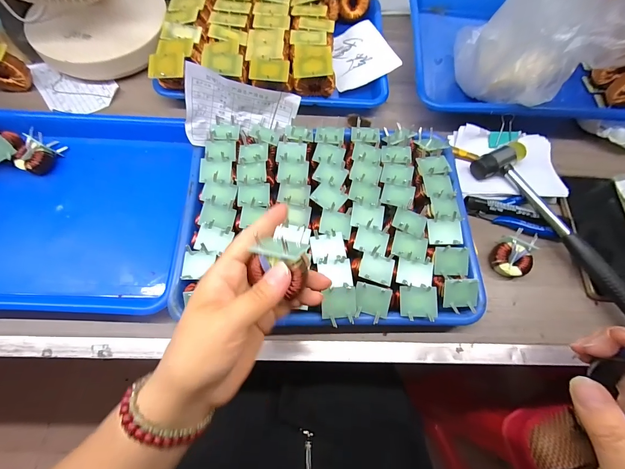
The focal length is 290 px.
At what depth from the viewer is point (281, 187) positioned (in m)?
0.333

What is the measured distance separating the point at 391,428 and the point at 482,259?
252mm

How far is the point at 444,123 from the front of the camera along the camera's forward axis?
0.427 meters

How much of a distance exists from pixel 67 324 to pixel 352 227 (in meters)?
0.402

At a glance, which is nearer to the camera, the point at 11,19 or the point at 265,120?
the point at 265,120

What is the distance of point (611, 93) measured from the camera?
38.9cm

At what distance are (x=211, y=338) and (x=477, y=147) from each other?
41.9cm

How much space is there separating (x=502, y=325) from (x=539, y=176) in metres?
0.214

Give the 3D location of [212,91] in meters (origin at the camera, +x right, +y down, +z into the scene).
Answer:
(-0.116, -0.165, 0.337)

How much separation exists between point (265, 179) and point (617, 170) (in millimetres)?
486

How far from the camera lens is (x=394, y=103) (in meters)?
0.440

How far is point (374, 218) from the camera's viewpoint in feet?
1.063

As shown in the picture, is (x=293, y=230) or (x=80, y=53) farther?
(x=80, y=53)

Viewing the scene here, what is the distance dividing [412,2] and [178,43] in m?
0.356

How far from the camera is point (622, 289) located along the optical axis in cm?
31.2

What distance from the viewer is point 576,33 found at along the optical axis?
0.931 feet

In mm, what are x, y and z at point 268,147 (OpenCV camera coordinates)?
(-54, -107, 357)

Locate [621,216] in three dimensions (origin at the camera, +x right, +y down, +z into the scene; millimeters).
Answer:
(397, -23, 373)

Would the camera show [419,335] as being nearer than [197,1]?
Yes

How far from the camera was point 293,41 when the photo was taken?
1.312 feet

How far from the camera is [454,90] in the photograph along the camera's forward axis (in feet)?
1.393
